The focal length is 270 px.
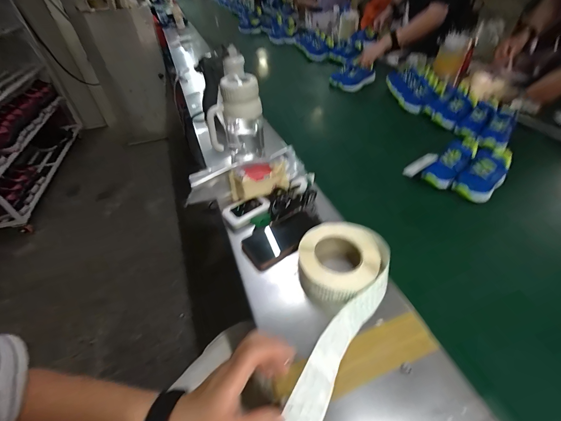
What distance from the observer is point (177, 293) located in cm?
128.8

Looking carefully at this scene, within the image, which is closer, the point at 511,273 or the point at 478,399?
the point at 478,399

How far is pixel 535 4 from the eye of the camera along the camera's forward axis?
1595 mm

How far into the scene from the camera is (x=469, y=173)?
65.0 cm

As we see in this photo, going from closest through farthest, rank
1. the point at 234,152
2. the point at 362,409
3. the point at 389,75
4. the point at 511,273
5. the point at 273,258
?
the point at 362,409
the point at 273,258
the point at 234,152
the point at 511,273
the point at 389,75

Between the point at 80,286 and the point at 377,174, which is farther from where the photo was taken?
the point at 80,286

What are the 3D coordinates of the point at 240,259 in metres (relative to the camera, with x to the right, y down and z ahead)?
(-0.076, 0.094, 0.513)

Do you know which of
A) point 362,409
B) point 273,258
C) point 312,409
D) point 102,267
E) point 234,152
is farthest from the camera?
point 102,267

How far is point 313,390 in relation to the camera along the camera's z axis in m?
0.31

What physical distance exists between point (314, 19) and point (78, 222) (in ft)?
7.56

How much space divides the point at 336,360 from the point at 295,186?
14.58 inches

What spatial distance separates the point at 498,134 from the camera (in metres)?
0.80

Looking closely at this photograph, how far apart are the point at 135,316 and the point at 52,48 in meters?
1.87

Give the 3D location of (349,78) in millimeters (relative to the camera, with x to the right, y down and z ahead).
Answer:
(314, -598, 1220)

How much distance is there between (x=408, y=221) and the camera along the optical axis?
44.37 inches

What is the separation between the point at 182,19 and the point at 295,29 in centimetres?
92.9

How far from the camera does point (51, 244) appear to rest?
155.7 cm

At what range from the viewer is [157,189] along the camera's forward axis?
175.6 centimetres

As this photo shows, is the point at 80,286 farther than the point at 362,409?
Yes

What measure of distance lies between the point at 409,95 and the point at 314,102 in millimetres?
885

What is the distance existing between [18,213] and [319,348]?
177.2 centimetres

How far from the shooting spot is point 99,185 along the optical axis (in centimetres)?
173.0

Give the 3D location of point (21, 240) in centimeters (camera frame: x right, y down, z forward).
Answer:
(-144.8, 16.8, 150.4)
